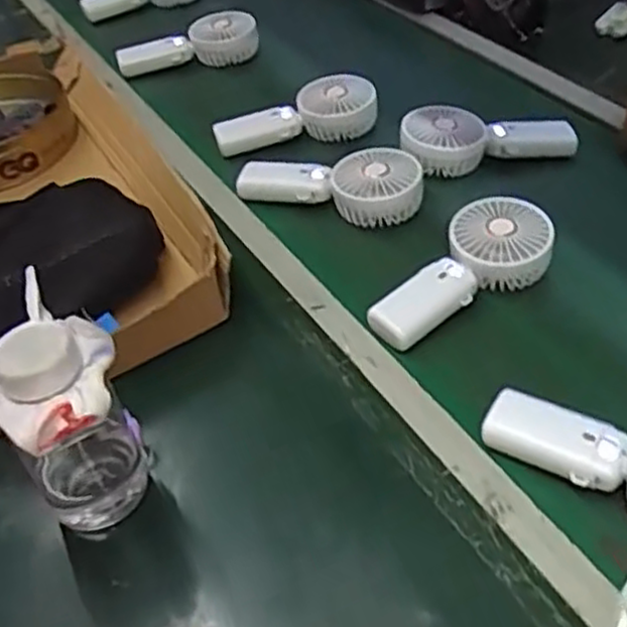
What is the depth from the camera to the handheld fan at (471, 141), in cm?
79.7
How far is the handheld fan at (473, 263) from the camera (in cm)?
63.6
